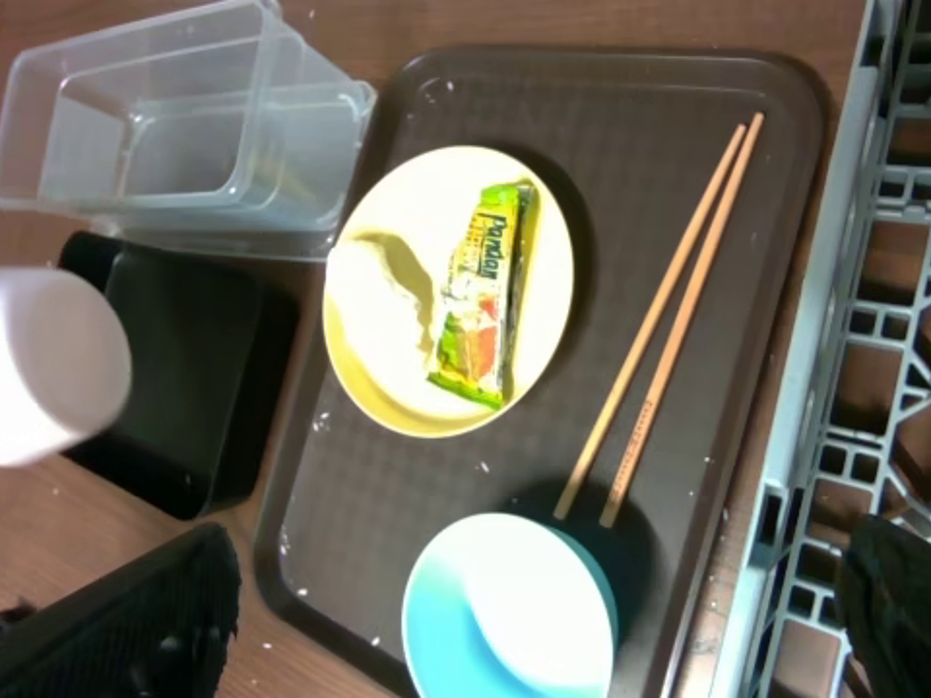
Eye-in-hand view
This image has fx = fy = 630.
tool tip to the light-blue bowl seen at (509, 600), distance please
(Unit: millimetres)
=> ~286 mm
tool tip to the yellow plate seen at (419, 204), distance please
(Unit: millimetres)
=> ~365 mm
